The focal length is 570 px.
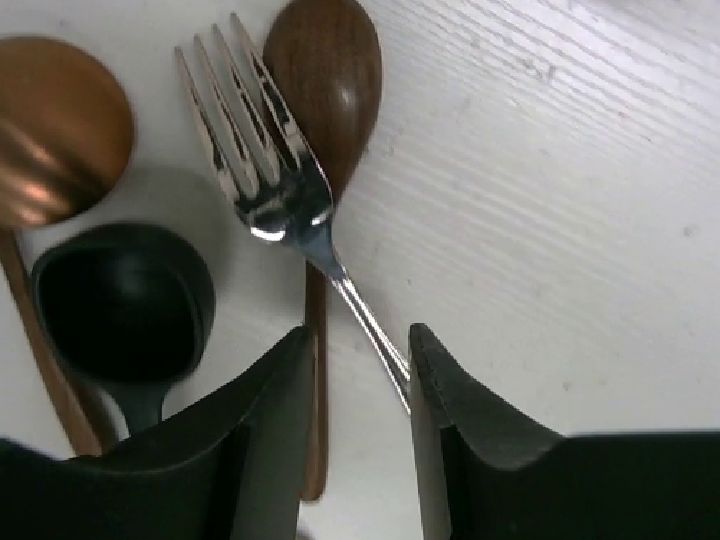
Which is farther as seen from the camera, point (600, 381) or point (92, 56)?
point (600, 381)

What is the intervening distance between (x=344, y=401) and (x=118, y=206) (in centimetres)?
9.2

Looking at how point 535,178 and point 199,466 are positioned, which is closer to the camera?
point 199,466

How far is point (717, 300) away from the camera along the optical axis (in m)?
0.178

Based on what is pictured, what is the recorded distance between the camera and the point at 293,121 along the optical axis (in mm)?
144

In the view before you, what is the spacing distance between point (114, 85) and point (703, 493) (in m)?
0.163

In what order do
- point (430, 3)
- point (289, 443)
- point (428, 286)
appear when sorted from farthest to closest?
point (428, 286) → point (430, 3) → point (289, 443)

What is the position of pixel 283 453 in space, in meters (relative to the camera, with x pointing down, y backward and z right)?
(0.033, -0.103, -0.014)

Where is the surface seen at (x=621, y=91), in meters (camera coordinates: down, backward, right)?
(-0.051, -0.157, 0.074)

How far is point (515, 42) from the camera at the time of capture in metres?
0.153

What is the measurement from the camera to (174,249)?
0.513 feet

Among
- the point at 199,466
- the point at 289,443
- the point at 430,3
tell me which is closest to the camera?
the point at 199,466

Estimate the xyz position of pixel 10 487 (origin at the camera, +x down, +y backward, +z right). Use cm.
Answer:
(1.3, -3.5, -2.1)

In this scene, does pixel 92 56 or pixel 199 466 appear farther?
pixel 92 56

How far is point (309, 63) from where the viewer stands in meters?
0.142

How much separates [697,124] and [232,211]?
138mm

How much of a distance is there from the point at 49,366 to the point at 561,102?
0.174m

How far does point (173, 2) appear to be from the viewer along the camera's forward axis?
14.9 centimetres

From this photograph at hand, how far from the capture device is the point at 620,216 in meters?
0.169

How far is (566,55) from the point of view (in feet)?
0.506

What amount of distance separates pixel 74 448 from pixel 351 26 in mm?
160

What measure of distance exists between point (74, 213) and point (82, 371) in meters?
0.043

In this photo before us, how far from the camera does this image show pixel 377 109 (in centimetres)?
15.3
